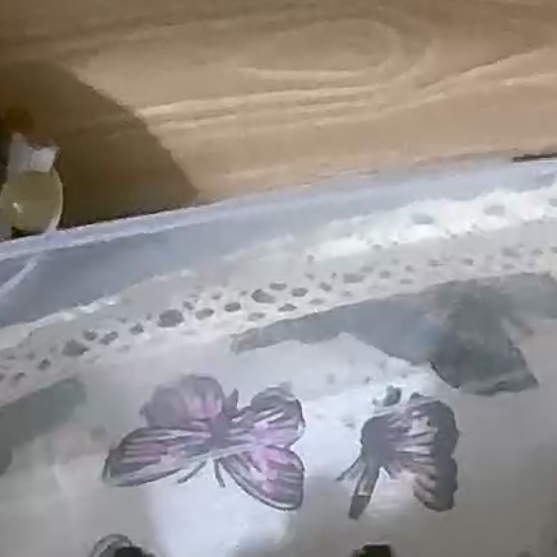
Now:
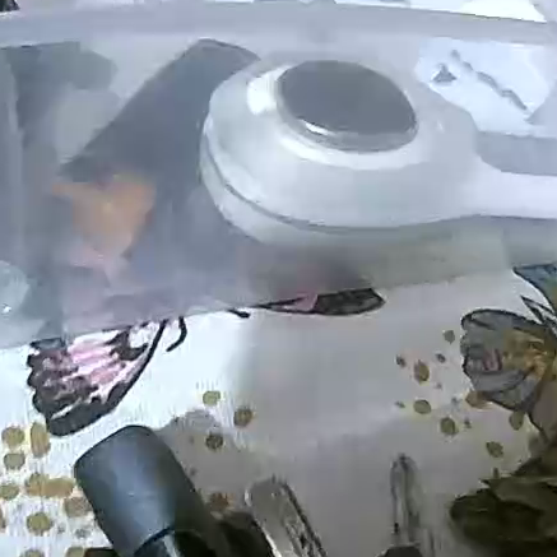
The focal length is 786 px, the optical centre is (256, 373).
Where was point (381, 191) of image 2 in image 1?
out of view
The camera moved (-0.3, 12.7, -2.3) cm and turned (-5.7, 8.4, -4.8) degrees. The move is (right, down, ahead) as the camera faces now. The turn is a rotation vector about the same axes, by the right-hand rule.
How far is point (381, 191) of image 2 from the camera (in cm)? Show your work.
In image 1: out of view, so can't triangulate
Depth by eye ≈ 14.9 cm
